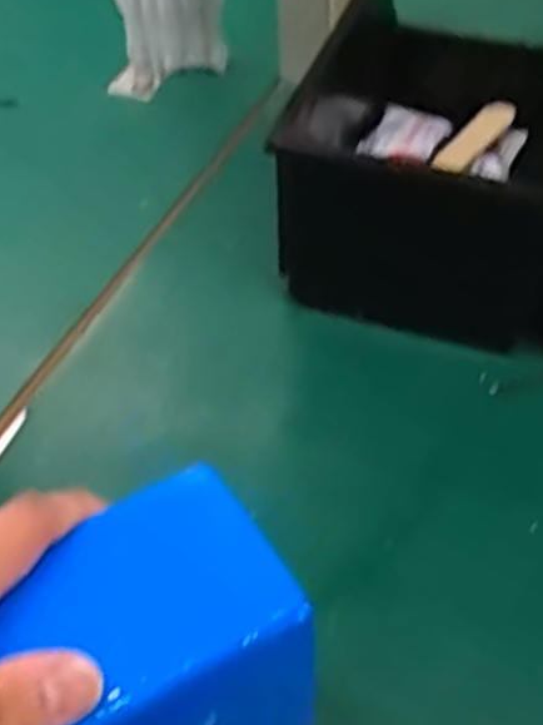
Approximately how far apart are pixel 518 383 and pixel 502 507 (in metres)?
0.08

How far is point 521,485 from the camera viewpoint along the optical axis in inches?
19.14

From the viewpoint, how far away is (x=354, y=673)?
1.395 ft

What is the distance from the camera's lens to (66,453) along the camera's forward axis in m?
0.51

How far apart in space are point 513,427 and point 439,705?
0.524 ft

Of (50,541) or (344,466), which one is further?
(344,466)

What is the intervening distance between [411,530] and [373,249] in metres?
0.16

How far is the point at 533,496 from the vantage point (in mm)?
481

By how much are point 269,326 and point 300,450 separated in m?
0.09

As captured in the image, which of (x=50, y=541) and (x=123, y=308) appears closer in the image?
(x=50, y=541)

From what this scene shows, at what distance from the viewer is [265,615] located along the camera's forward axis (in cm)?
29.3

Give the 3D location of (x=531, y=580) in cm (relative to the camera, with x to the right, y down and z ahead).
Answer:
(12.5, 10.5, 45.3)

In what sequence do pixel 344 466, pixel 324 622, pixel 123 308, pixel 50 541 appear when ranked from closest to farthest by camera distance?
pixel 50 541 < pixel 324 622 < pixel 344 466 < pixel 123 308

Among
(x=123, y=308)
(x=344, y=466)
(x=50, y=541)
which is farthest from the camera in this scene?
(x=123, y=308)

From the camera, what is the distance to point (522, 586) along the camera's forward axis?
1.480ft

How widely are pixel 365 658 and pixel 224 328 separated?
0.22m

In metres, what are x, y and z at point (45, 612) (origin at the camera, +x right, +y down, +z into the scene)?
(-0.070, 0.078, 0.292)

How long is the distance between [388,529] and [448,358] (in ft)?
0.39

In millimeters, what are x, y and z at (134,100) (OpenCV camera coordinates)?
(-102, -193, 741)

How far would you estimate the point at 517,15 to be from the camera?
105.7cm

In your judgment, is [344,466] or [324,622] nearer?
[324,622]

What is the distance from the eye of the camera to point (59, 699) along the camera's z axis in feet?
0.87

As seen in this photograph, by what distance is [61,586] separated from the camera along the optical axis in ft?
0.98
